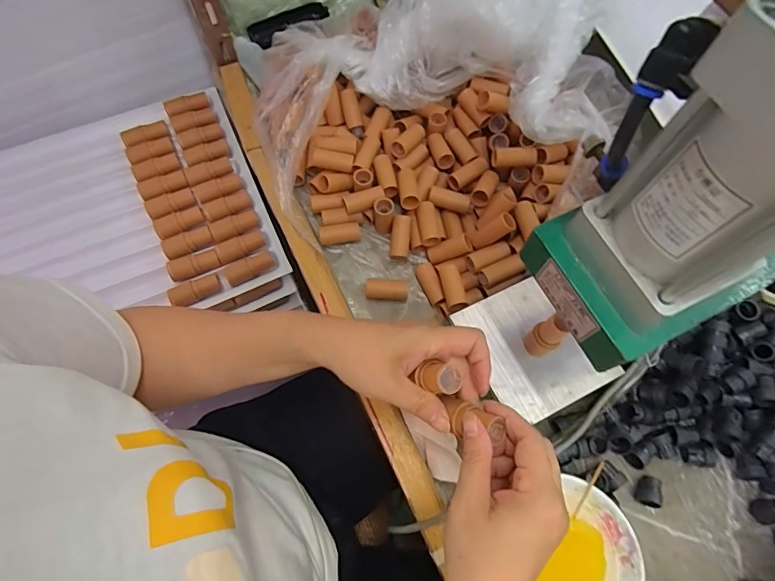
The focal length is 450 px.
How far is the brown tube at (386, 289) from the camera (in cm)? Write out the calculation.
Opposite edges: (364, 288), (408, 291)
Physical size ~ 4.8 cm
Apparent size = sqrt((408 - 364)**2 + (291 - 288)**2) = 44 px
Distance = focal length * physical size / apparent size = 450 * 4.8 / 44 = 49.1 cm
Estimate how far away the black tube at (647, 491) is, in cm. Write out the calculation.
Opposite edges: (649, 474), (649, 507)
Physical size ~ 3.0 cm
Apparent size = 507 - 474 = 33 px
Distance = focal length * physical size / apparent size = 450 * 3.0 / 33 = 40.9 cm
